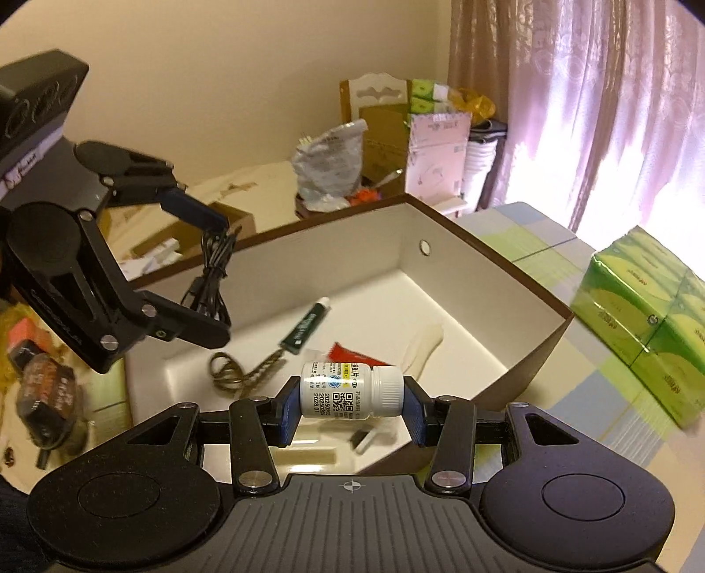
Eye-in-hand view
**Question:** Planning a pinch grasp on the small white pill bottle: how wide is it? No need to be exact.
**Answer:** 0.02 meters

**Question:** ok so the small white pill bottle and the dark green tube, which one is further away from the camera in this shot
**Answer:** the dark green tube

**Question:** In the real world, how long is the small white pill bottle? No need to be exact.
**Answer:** 0.04 meters

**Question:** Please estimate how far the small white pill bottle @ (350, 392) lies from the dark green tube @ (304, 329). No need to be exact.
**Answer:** 0.24 meters

